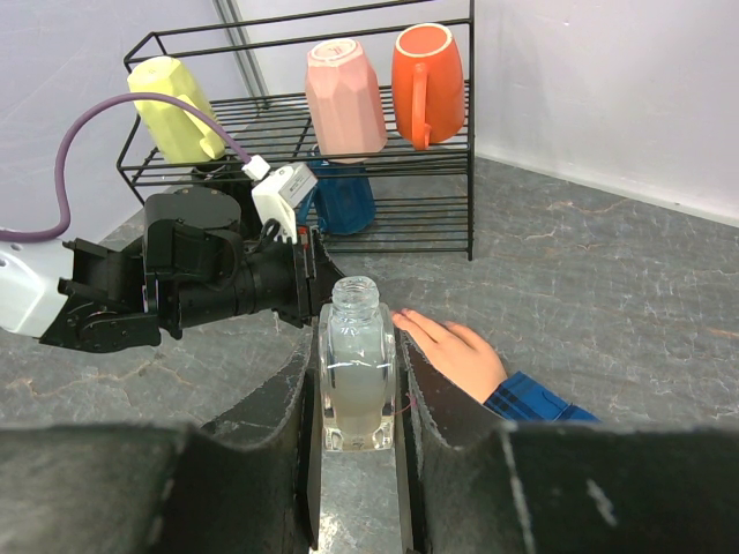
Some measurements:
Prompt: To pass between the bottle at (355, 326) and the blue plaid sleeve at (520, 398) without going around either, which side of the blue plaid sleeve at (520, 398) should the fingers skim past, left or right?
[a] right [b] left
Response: b

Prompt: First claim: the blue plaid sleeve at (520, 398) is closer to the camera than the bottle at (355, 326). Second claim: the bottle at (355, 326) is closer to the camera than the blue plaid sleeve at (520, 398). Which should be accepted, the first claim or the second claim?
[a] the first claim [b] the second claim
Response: b

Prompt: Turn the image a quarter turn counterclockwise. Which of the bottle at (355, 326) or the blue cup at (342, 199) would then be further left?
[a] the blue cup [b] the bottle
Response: a

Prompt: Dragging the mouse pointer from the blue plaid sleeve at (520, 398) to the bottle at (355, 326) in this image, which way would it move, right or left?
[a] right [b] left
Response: b

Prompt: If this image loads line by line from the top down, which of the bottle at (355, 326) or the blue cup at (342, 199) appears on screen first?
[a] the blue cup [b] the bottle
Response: a

